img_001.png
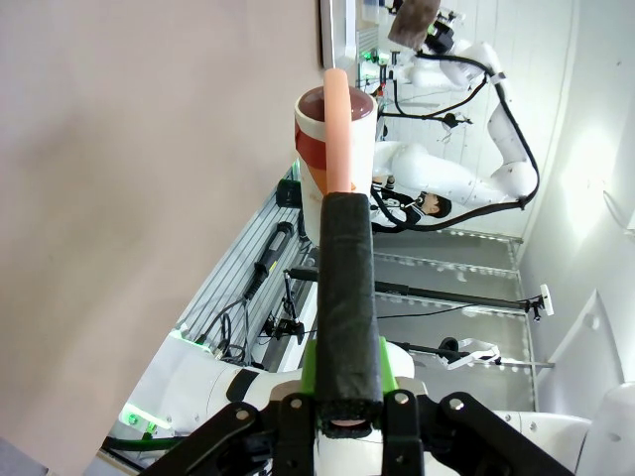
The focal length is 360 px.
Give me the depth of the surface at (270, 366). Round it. 95 centimetres
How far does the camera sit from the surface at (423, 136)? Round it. 379 centimetres
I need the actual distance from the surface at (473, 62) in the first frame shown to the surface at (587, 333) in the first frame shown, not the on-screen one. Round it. 246 centimetres
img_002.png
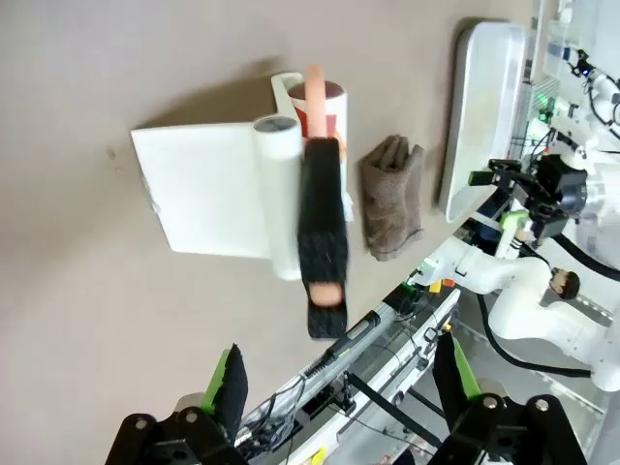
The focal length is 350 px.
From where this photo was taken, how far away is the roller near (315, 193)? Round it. 15 centimetres
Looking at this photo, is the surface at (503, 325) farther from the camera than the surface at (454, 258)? No
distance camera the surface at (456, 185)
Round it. 63 centimetres
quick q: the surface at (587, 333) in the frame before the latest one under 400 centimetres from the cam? Yes
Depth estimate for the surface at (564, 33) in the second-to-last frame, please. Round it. 254 centimetres
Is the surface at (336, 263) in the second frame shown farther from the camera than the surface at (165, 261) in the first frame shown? No
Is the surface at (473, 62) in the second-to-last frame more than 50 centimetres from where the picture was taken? Yes
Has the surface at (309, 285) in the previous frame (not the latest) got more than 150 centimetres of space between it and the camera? No
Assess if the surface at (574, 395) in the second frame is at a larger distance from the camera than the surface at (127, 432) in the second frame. Yes
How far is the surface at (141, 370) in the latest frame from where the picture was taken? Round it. 30 centimetres
